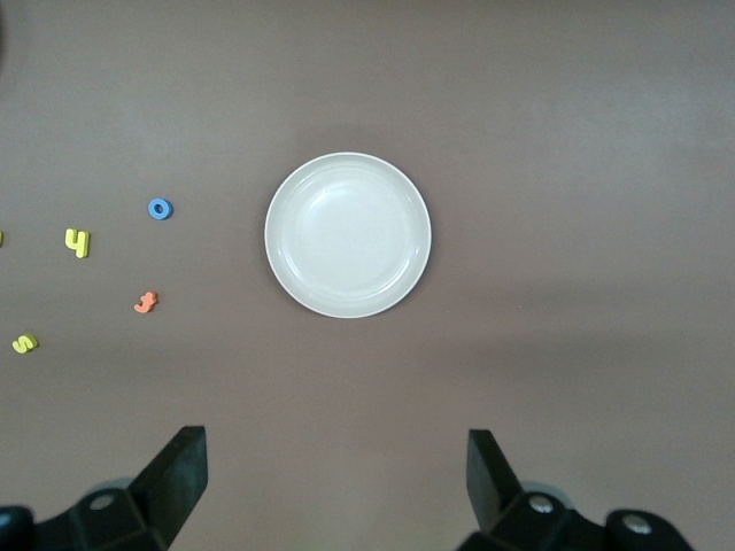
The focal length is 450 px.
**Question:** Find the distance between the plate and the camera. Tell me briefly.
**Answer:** 54.7 centimeters or so.

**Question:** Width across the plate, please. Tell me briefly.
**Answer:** Somewhere near 19.7 centimeters.

